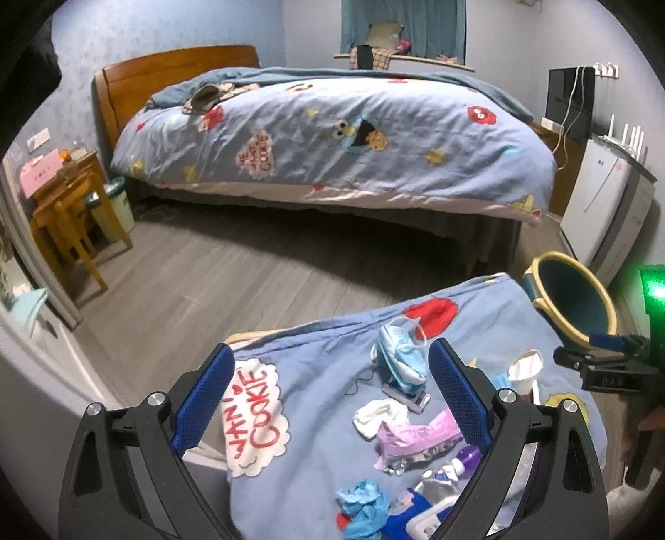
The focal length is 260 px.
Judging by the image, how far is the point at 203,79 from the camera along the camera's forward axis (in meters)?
1.02

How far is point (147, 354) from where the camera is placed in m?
0.56

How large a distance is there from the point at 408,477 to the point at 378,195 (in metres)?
0.58

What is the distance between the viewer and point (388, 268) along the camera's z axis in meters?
0.78

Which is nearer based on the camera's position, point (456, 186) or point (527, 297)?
point (527, 297)

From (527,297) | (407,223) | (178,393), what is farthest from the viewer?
(407,223)

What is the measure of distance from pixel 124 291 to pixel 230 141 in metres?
0.68

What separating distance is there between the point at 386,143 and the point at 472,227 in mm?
309

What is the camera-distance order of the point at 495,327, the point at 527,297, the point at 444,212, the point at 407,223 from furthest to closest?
1. the point at 407,223
2. the point at 444,212
3. the point at 527,297
4. the point at 495,327

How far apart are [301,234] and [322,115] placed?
0.44 metres

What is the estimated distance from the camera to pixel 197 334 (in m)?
0.61

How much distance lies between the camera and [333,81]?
656 mm

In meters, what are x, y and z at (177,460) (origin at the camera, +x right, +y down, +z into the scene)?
(-0.042, 0.050, 0.045)

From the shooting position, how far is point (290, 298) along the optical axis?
2.327 ft

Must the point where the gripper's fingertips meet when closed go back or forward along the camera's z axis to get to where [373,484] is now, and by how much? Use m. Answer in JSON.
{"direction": "forward", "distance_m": 0.057}

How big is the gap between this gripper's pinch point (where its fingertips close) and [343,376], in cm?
18.5

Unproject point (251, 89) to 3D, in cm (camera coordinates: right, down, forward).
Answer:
(-33.2, -75.7, 80.9)

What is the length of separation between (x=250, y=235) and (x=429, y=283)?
0.66 meters

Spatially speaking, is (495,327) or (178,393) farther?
(495,327)

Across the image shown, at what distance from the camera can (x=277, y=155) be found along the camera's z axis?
69.3 cm

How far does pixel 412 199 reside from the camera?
557 millimetres

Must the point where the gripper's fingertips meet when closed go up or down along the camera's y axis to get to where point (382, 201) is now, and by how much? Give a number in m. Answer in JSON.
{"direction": "up", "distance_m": 0.215}

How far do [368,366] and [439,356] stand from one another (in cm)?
21.2

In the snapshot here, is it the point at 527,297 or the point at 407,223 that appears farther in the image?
the point at 407,223

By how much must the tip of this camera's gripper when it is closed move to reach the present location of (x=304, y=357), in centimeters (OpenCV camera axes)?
(-3.5, 6.9, 17.9)

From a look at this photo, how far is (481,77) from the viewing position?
1.83 metres

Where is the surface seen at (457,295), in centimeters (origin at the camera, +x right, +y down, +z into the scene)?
(20.2, 3.4, 37.8)
